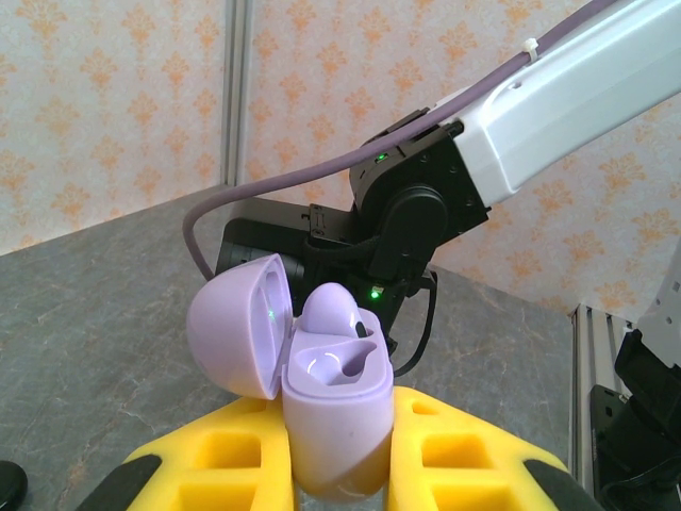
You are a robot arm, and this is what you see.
Input: closer to camera: pixel x=454, y=120 or pixel x=218, y=153?
Output: Pixel x=454, y=120
Input: Identify whichever of pixel x=460, y=352 and pixel x=422, y=272 lies farther from the camera.
Output: Pixel x=460, y=352
Input: Pixel x=152, y=327: more than 8 inches from the lens or not? Reply YES or NO.
Output: YES
Input: Please determine whether pixel x=266, y=204 is closer to the camera than pixel x=576, y=345. Reply YES or NO.
Output: YES
